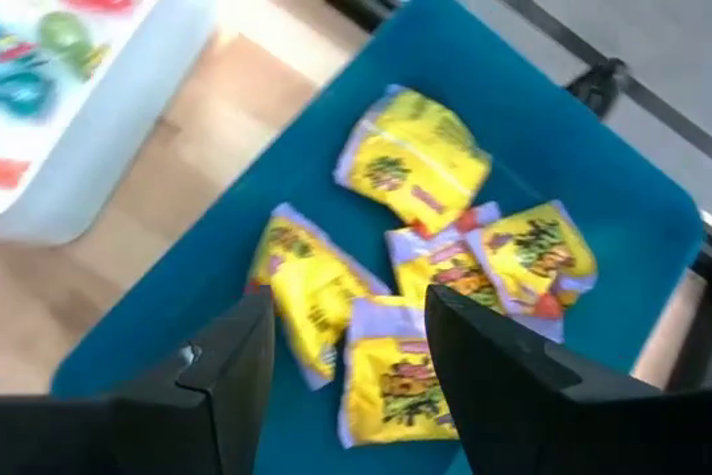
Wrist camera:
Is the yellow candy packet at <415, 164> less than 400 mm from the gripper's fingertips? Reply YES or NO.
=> YES
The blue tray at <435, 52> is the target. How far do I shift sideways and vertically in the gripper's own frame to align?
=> right: 53 mm, up: 67 mm
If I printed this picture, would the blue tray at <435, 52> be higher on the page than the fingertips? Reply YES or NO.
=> YES
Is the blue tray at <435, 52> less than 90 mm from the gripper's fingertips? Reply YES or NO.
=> NO
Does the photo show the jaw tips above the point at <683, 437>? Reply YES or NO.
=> YES
